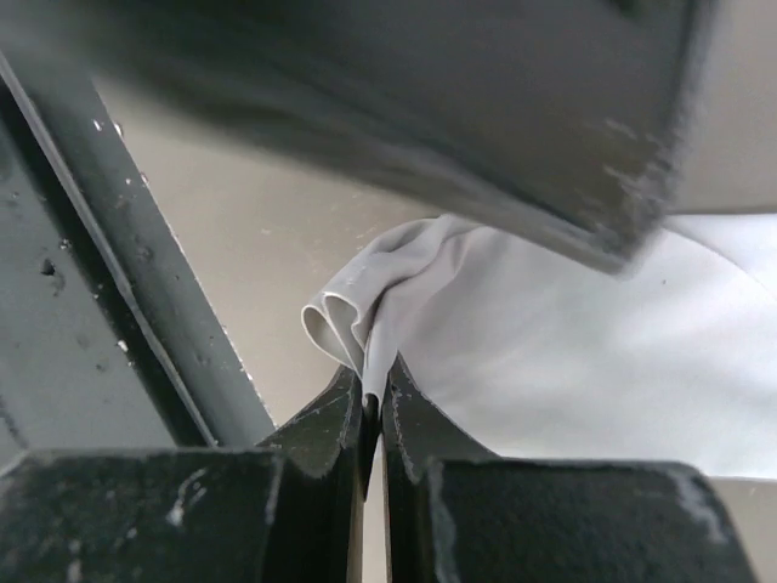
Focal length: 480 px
How far is the fingertip position from the small white cloth roll at (x=554, y=358), in inches?
2.3in.
